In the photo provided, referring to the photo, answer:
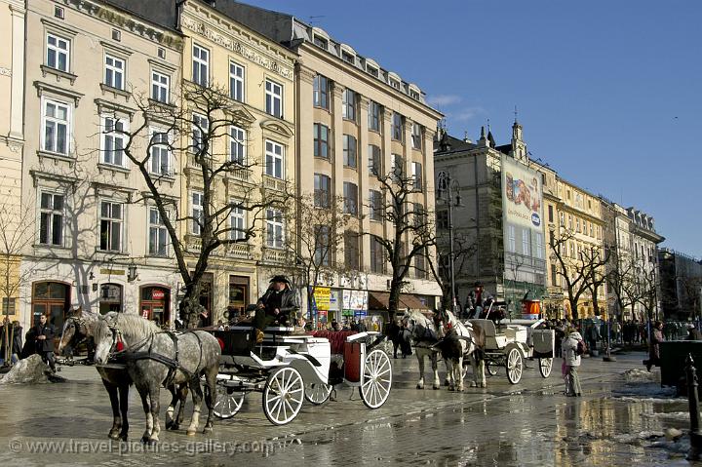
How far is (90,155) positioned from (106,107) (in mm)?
2300

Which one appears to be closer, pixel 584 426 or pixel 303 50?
pixel 584 426

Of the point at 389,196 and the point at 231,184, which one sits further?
the point at 389,196

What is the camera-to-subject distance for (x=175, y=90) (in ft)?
113

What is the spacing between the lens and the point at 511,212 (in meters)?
62.7

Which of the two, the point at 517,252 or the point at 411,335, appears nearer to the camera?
the point at 411,335

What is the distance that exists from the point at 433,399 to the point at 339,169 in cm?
2989

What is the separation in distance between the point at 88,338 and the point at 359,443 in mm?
4024

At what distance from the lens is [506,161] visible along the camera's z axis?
204ft

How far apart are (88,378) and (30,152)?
1110 cm

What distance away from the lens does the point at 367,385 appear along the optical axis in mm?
13914

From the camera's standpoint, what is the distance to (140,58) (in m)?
32.9

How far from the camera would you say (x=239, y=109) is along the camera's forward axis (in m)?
37.7

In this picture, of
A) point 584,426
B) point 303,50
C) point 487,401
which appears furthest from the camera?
point 303,50

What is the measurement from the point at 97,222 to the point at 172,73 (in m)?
8.32

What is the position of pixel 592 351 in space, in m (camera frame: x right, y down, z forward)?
(12.68, 6.20, 38.78)

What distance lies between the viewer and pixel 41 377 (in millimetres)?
19266

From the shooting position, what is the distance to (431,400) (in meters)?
16.0

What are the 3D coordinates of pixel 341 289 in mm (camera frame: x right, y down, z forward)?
(-545, 3270, 43438)

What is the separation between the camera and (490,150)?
211 feet

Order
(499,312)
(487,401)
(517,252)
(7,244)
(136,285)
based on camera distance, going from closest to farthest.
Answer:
1. (487,401)
2. (499,312)
3. (7,244)
4. (136,285)
5. (517,252)

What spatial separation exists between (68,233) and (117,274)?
275 centimetres

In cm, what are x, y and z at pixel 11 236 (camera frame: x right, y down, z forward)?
(-1243, 11, 2700)
